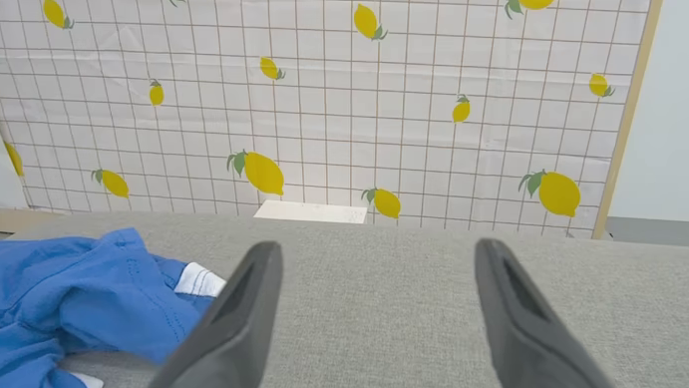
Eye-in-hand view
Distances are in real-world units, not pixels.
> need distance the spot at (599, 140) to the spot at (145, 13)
86.0 cm
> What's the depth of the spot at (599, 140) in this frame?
87.4 cm
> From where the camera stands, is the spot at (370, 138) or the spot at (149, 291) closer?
the spot at (149, 291)
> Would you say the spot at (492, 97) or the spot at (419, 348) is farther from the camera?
the spot at (492, 97)
